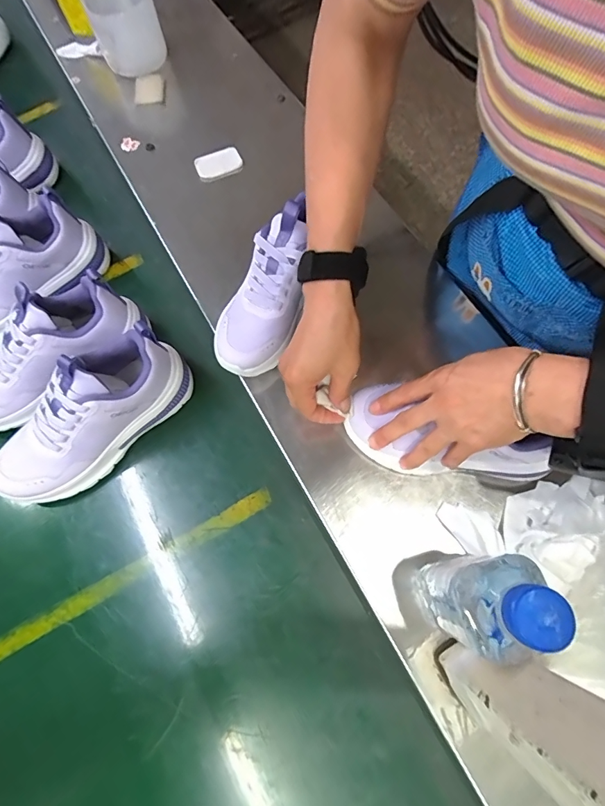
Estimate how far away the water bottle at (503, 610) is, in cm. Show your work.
Edges: (419, 609), (573, 610)
Real size ≈ 10.8 cm
Size in pixels = √((573 − 419)² + (610 − 609)²) = 154 px
Focal length ≈ 420 px
Depth = focal length × real size ÷ size in pixels = 420 × 10.8 ÷ 154 = 29.5 cm
